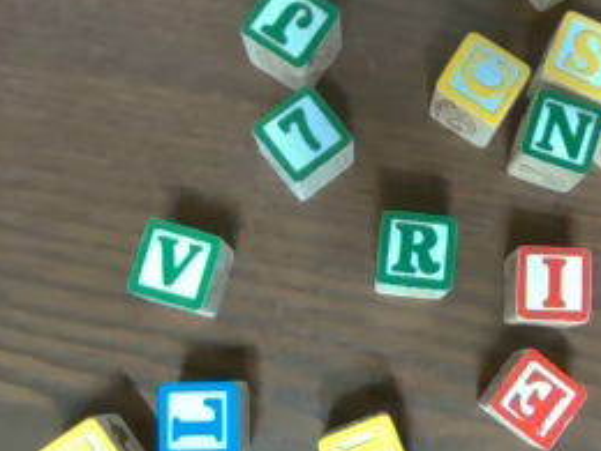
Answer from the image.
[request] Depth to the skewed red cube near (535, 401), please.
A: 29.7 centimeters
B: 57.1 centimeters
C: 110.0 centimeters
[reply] A
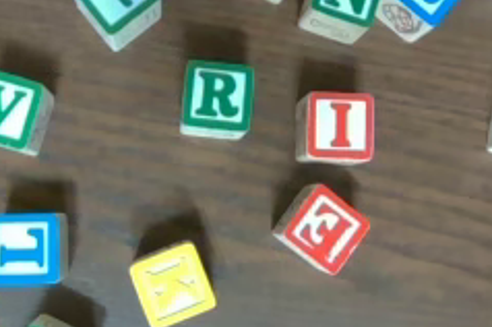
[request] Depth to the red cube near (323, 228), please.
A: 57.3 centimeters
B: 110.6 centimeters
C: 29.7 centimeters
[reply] C
